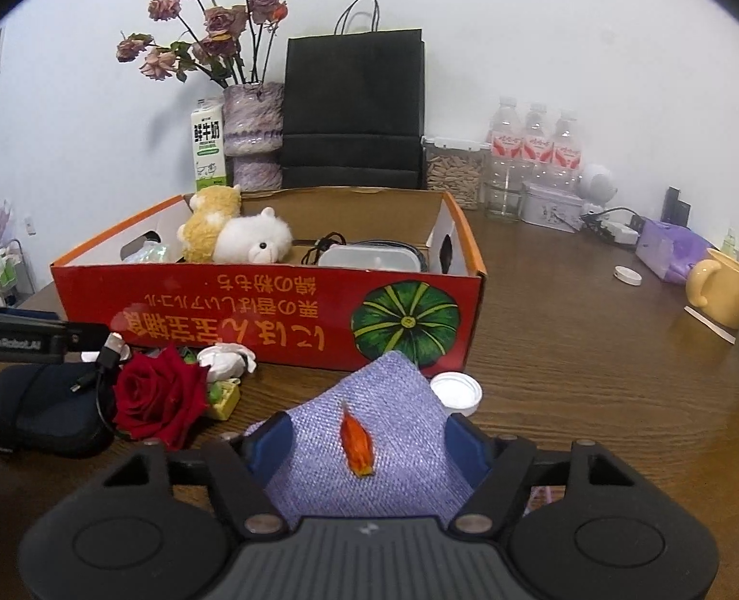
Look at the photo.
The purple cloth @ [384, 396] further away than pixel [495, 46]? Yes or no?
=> No.
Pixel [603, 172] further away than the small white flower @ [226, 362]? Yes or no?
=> Yes.
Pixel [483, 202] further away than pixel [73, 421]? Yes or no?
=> Yes.
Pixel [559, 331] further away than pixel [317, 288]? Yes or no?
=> Yes.
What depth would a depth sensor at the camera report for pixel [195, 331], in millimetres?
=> Roughly 216mm.
